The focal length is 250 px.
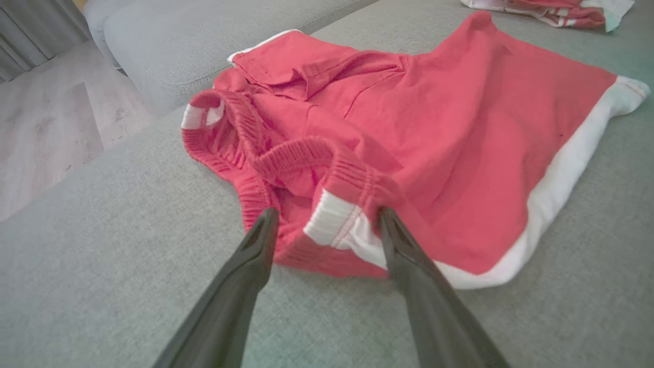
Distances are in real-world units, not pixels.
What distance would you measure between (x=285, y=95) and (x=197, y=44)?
0.411 m

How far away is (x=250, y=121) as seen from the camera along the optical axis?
151 millimetres

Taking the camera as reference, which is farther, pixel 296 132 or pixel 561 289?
pixel 296 132

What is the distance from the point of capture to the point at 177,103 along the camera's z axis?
1.515 ft

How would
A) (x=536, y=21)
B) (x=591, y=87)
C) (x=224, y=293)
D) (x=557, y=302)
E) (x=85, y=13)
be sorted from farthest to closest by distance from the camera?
(x=85, y=13) > (x=536, y=21) > (x=591, y=87) > (x=557, y=302) > (x=224, y=293)

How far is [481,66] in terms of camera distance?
0.184m

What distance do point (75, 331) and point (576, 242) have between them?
11.06 inches

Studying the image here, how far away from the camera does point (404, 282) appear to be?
0.079m

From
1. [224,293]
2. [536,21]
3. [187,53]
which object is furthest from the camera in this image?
[187,53]

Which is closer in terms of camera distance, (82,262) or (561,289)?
(561,289)

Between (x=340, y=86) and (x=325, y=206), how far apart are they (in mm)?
131

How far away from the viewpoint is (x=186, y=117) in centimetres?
18.2

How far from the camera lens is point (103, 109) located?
122.8 cm

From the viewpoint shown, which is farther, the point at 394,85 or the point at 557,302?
the point at 394,85

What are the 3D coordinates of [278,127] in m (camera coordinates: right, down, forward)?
(-0.035, -0.049, 0.179)

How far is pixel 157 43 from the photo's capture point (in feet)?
1.801

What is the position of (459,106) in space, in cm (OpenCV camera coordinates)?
(8.9, -6.0, 16.6)

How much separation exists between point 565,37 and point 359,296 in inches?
13.04

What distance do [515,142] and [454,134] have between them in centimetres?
3.3

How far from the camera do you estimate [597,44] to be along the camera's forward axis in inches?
9.01

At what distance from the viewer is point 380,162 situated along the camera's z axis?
146 mm

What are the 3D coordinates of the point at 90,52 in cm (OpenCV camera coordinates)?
(-199.2, -121.0, 199.8)

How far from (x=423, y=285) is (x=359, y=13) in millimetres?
448
